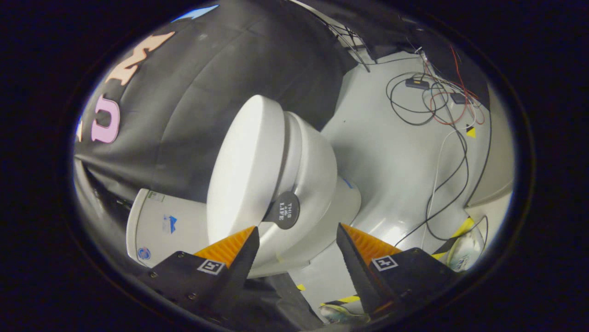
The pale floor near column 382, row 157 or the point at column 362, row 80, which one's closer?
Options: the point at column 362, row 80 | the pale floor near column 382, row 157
the pale floor near column 382, row 157
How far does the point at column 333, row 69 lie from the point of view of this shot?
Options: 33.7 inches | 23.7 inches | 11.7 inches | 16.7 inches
23.7 inches
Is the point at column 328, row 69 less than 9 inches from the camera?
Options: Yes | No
No
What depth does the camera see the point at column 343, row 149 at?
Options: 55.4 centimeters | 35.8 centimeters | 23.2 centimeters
55.4 centimeters
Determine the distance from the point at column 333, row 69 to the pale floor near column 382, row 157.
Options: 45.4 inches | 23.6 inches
23.6 inches
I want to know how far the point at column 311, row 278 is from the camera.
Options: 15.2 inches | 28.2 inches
15.2 inches
